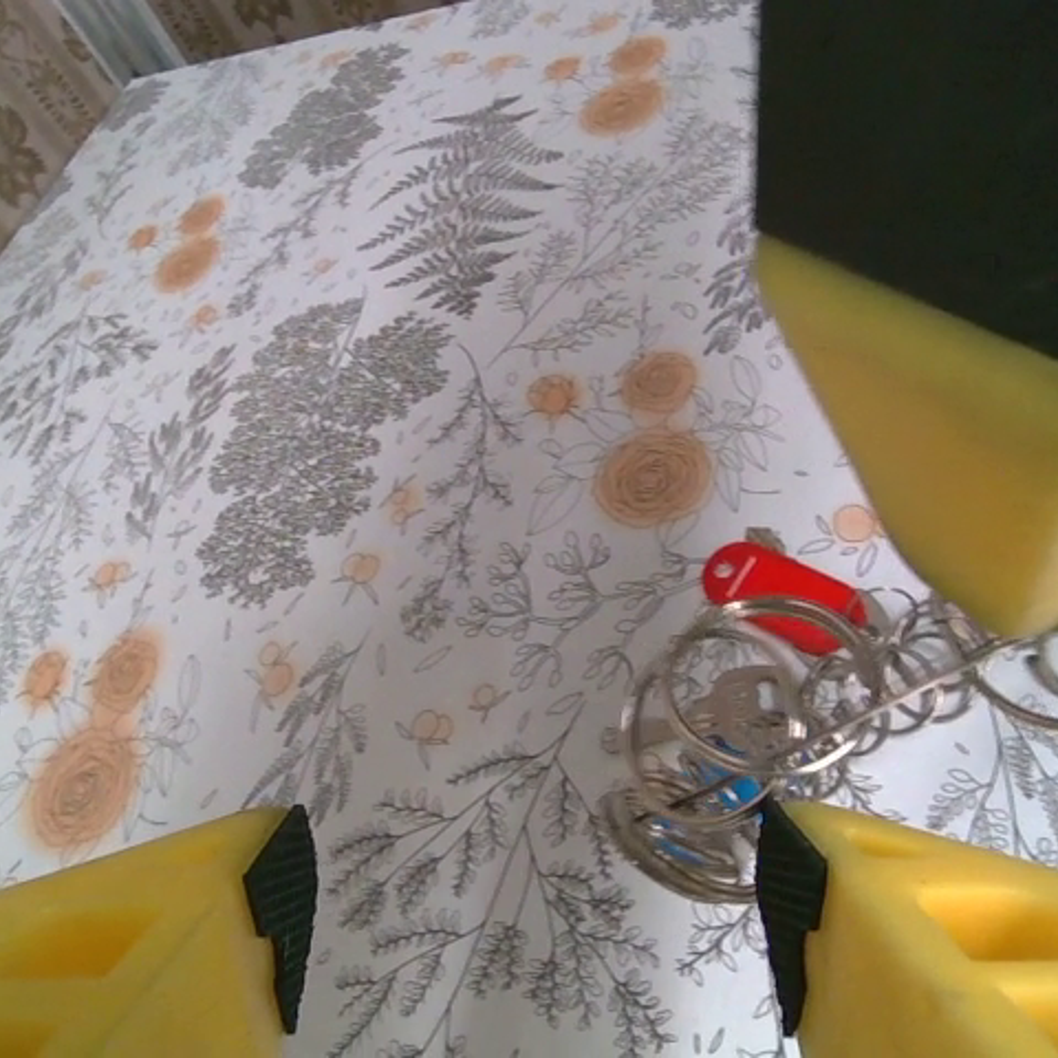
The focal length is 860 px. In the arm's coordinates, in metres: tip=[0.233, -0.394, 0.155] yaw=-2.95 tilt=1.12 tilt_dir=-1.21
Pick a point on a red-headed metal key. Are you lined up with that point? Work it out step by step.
Red-headed metal key: pixel (790, 585)
Going straight down, the gripper lands at: (727, 1007)
Gap right in the picture ≈ 0.034 m
Gap up in the picture ≈ 0.105 m
Picture right, in the arm's axes = (cos(yaw), sin(yaw)) = (cos(-2.95), sin(-2.95)) = (-0.982, -0.190)
Picture up, in the arm's axes = (-sin(yaw), cos(yaw)) = (0.190, -0.982)
Move = gap right × picture right + gap up × picture up = 0.034 × (-0.982, -0.190) + 0.105 × (0.190, -0.982) = (-0.013, -0.110) m
Target = tip + move = (0.233, -0.394) + (-0.013, -0.110) = (0.220, -0.504) m
Length of the move = √((-0.013)² + (-0.110)²) = 0.111 m
Lined up (within 0.02 m)? 0.111 ≥ 0.02, so no
